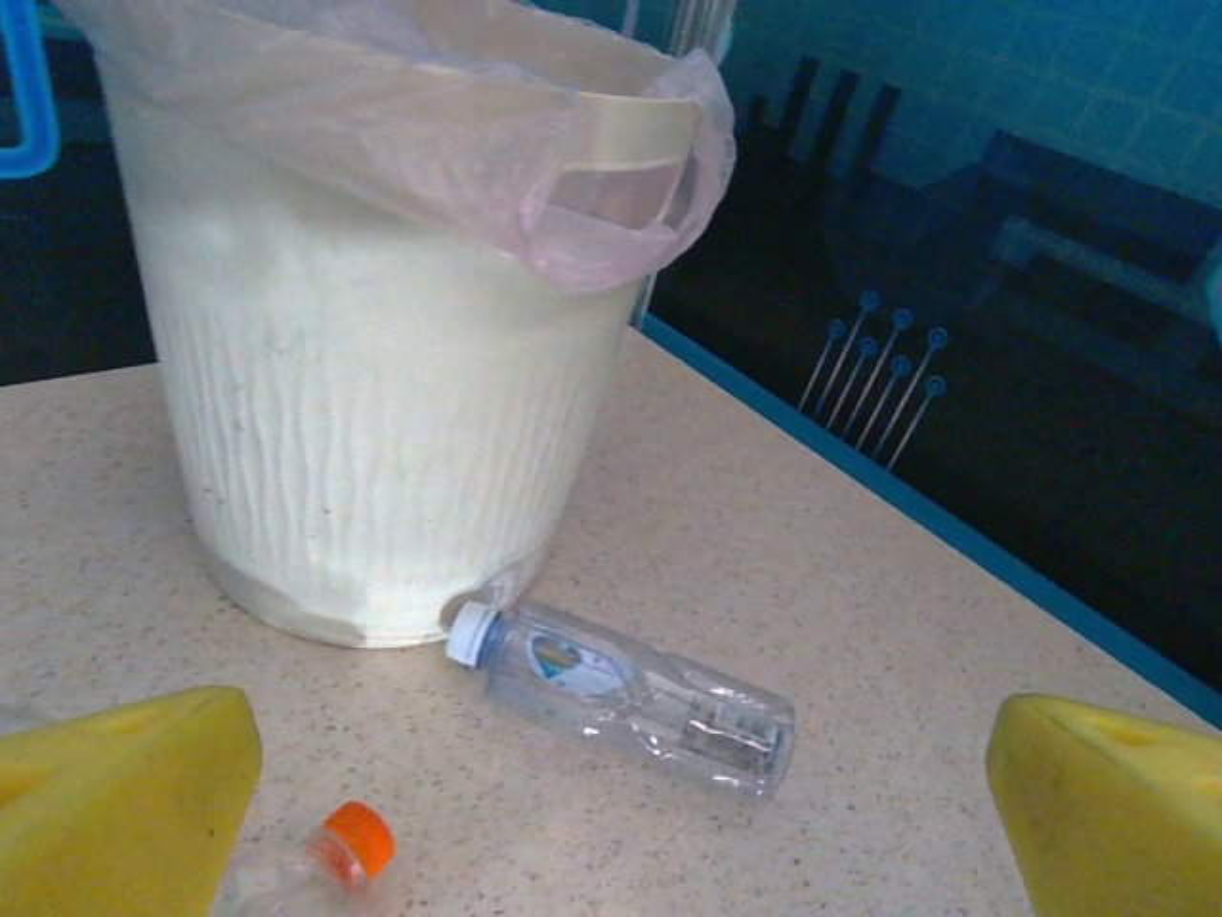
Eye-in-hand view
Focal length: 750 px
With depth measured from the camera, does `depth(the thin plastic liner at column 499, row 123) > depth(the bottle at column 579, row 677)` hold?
no
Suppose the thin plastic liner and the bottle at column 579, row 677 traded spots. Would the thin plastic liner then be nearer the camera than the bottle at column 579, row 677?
no
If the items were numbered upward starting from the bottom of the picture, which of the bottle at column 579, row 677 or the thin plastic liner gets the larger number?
the thin plastic liner
